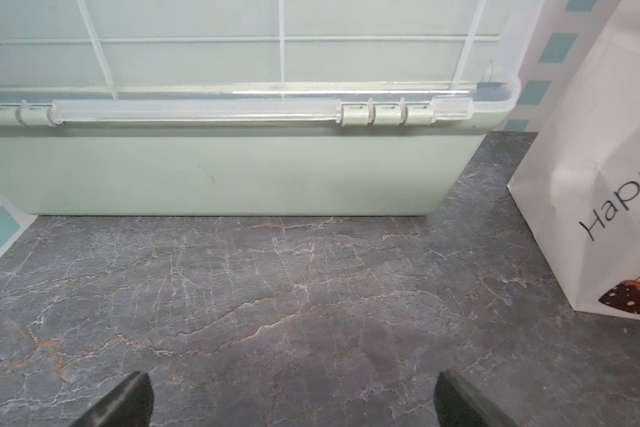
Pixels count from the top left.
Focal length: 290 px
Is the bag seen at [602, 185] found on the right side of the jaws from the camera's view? yes
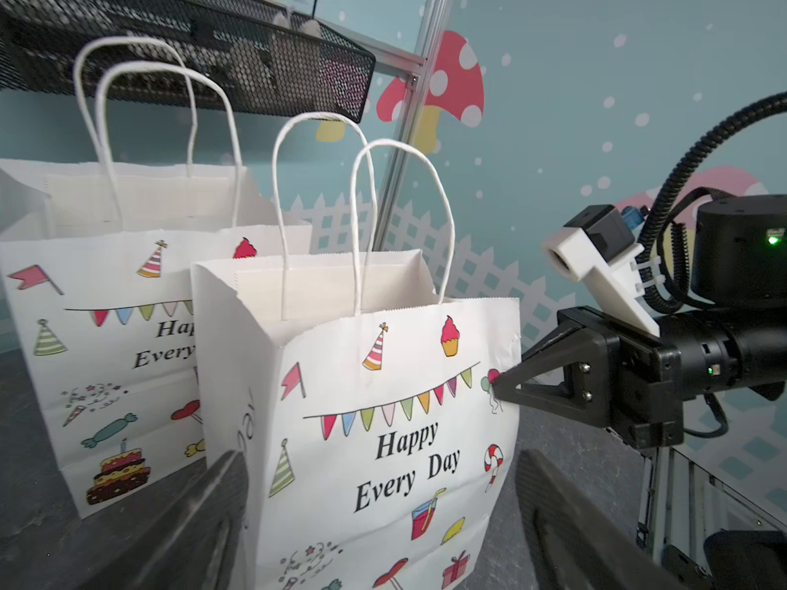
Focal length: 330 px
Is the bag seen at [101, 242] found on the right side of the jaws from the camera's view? no
